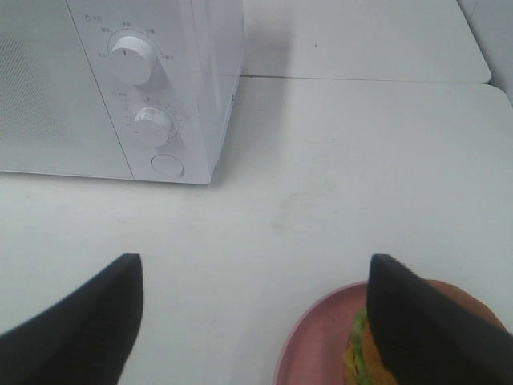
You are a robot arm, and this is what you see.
### On which side of the gripper's jaws does the burger at (421, 332) appear in the photo, left or right?
Right.

### Which way — left or right — should the gripper slide to line up with the timer knob at (154, 127)?
Left.

### Identify which of the microwave at (118, 88) and the pink plate at (310, 358) is farther from the gripper's fingertips.
The microwave.

### To get to the burger at (421, 332), which way along the depth axis does the microwave at (118, 88) move, closer to the camera or farther from it?
Closer.

### Which way, closer to the camera or farther from it, must the timer knob at (154, 127) be carried to arrive at the burger at (421, 332)?
Closer.

### In the picture, would the round button at (132, 58) be moved right or left to get to the pink plate at (310, 358)?
Right.

### to bring the round button at (132, 58) to the burger at (421, 332), closer to camera or farther from camera?
Closer.

